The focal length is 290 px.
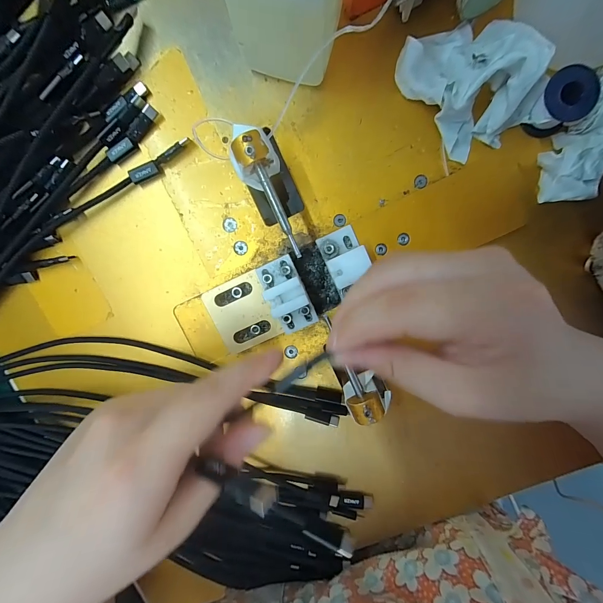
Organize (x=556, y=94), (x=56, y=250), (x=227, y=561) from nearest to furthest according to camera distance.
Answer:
(x=556, y=94) → (x=56, y=250) → (x=227, y=561)

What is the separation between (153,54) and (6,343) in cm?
24.1

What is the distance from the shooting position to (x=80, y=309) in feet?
0.72

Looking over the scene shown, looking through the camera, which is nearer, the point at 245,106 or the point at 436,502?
the point at 245,106

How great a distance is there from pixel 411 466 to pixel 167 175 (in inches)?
11.22

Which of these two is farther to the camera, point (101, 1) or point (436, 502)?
point (436, 502)

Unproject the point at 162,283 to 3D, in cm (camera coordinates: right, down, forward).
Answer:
(-10.3, -1.4, 21.5)

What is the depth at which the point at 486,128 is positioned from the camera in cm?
18.4

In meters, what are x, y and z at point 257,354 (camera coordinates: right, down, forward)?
(-0.034, 0.041, 0.223)

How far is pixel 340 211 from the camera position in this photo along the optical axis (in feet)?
0.67

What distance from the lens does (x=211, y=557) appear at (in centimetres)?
23.7

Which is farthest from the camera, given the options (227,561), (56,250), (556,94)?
(227,561)

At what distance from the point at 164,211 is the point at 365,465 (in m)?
0.25

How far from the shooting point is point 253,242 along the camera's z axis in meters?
0.21

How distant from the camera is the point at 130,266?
0.21m

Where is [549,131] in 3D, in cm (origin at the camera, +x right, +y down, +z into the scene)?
(16.1, -11.0, 18.8)

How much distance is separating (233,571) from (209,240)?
26.7 centimetres

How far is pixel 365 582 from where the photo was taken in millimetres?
207

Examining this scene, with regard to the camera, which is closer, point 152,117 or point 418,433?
point 152,117

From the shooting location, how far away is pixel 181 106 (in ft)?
0.64

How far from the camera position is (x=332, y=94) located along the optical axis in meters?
0.19

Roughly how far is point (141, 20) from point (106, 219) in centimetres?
13.1

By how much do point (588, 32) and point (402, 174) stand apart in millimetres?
106
